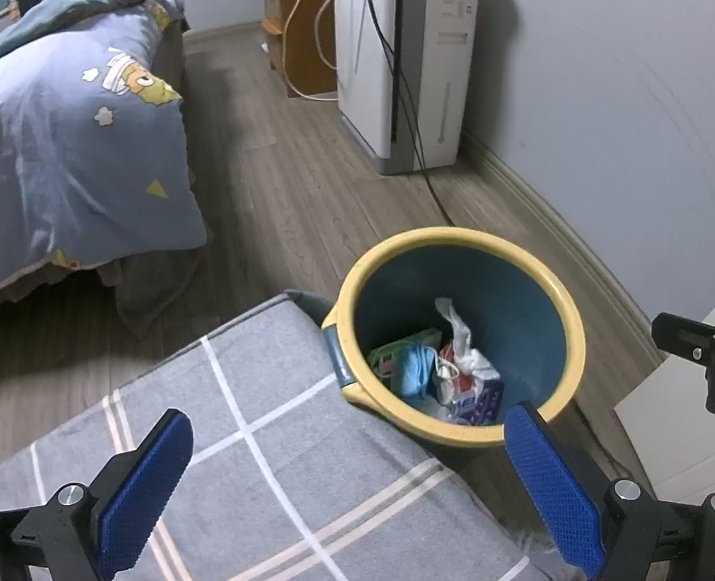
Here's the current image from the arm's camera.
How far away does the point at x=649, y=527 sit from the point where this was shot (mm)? 49 millimetres
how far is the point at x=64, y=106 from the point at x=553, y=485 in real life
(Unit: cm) 63.9 centimetres
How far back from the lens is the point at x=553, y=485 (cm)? 7.6 centimetres
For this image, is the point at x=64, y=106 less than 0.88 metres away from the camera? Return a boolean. true
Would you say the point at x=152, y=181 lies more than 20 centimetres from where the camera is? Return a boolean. true
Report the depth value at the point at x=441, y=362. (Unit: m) 0.510 metres
